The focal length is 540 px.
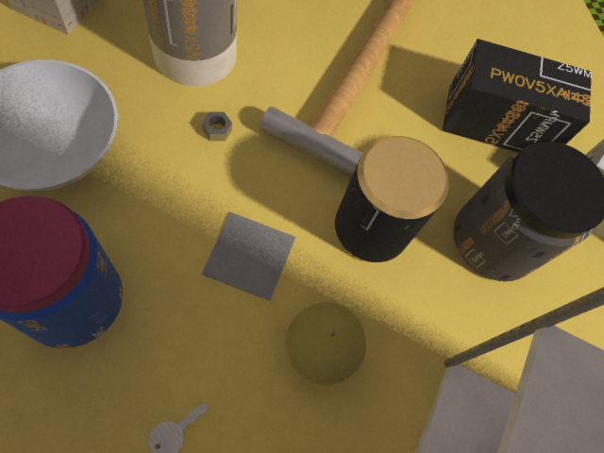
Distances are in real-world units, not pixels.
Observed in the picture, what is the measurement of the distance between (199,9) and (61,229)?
0.759 feet

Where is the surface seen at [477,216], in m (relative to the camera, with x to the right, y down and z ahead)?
(0.153, -0.009, 0.471)

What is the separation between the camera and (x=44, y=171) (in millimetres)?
499

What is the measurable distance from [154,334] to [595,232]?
442 millimetres

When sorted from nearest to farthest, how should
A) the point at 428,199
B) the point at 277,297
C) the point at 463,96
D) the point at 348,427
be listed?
the point at 428,199 → the point at 348,427 → the point at 277,297 → the point at 463,96

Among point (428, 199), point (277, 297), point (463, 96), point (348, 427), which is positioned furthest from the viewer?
point (463, 96)

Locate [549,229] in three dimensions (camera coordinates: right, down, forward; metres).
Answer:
(0.189, 0.003, 0.410)

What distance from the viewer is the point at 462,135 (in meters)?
0.57

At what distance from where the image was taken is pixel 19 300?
1.098ft

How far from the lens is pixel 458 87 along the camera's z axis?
0.56 meters

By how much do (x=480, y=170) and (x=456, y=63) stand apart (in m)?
0.14

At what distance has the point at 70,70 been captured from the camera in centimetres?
50.3

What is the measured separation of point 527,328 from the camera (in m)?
0.34

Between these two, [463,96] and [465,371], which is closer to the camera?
[465,371]

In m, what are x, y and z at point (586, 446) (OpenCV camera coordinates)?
(0.160, 0.124, 0.302)

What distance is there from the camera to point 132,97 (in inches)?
21.51

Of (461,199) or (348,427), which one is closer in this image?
(348,427)

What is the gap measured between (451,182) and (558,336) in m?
0.25

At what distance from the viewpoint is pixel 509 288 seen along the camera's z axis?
0.51 meters

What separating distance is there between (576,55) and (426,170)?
357 mm

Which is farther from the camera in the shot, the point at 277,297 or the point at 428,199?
the point at 277,297

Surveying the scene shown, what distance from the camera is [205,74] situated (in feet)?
1.79

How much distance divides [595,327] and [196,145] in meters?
0.42
